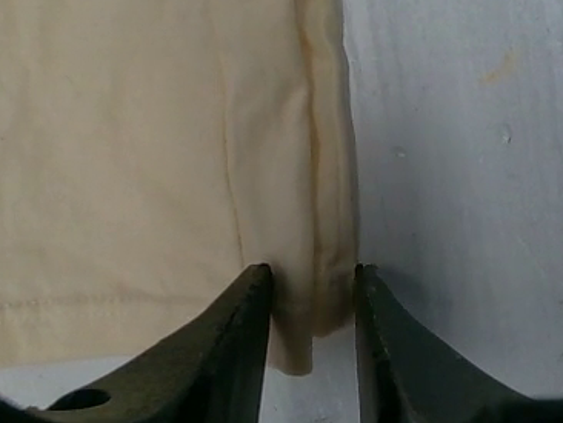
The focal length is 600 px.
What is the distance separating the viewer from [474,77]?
133mm

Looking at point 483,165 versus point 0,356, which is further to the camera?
point 0,356

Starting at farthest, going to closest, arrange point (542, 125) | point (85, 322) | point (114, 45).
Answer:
1. point (85, 322)
2. point (114, 45)
3. point (542, 125)

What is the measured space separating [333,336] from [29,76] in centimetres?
10.5

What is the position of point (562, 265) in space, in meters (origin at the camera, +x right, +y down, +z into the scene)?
(0.066, 0.013, 0.136)

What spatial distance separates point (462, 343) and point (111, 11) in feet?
0.397

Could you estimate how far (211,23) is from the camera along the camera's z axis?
0.145m

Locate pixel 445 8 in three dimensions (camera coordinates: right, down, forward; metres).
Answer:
(0.037, -0.046, 0.131)

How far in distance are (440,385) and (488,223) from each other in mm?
71

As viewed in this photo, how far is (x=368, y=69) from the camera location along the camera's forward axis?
14.0cm

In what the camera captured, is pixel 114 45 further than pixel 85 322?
No

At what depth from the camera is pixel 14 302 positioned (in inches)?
7.02

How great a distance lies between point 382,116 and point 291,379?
0.244 feet

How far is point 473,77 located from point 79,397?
0.338ft

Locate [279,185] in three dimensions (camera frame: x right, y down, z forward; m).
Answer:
(0.000, -0.006, 0.146)

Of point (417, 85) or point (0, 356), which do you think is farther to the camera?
point (0, 356)

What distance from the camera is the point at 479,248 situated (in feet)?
0.463

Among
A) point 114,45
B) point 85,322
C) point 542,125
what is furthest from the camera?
point 85,322

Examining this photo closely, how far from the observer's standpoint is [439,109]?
137mm

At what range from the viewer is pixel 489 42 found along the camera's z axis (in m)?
0.130

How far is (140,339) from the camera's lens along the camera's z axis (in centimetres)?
17.1

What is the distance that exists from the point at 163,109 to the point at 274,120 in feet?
0.100

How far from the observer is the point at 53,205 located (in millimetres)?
168
